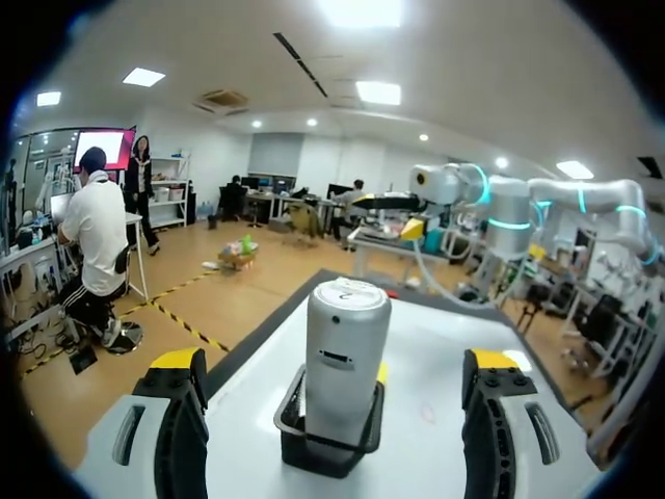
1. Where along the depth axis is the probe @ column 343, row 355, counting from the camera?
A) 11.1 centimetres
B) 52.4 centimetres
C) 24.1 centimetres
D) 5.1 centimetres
A
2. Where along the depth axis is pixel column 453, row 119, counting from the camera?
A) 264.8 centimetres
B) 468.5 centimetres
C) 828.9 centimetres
A
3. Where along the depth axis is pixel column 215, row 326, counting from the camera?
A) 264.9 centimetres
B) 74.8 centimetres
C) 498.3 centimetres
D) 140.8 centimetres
D
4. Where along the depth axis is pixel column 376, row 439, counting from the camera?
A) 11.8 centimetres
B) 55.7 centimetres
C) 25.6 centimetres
A
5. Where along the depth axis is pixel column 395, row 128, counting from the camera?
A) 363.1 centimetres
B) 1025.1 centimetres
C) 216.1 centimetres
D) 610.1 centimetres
A
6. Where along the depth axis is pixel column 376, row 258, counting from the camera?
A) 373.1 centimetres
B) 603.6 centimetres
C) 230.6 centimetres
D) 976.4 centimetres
A
